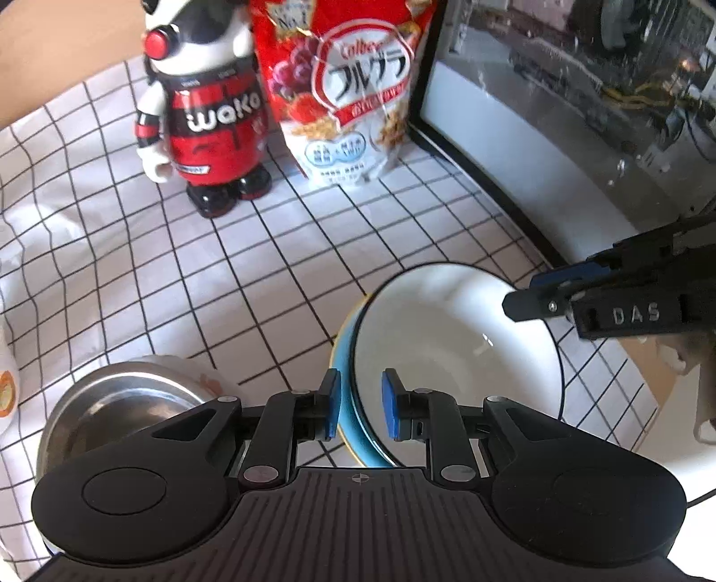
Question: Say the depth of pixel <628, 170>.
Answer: 19.9cm

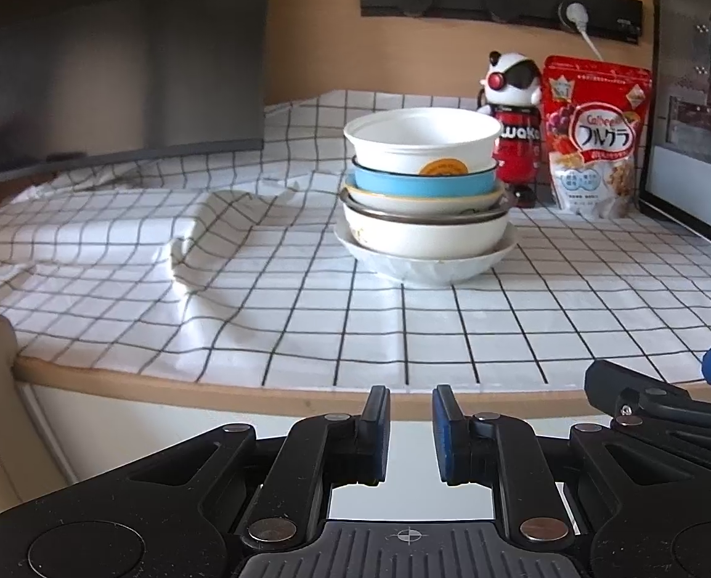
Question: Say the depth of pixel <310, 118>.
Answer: 75.3cm

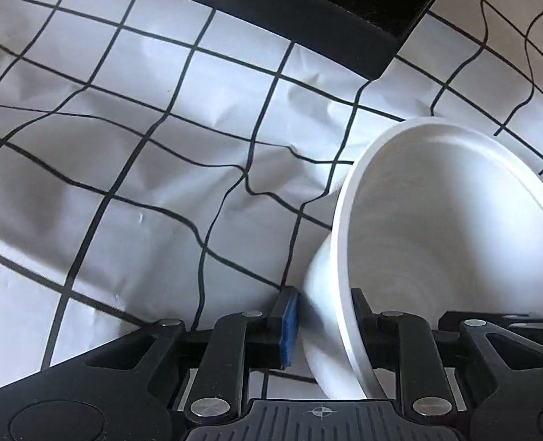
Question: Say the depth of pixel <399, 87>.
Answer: 19.8cm

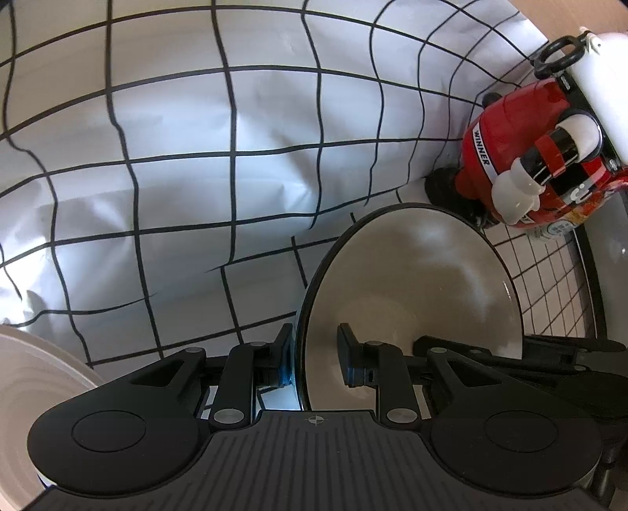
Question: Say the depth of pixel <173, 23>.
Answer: 7.9cm

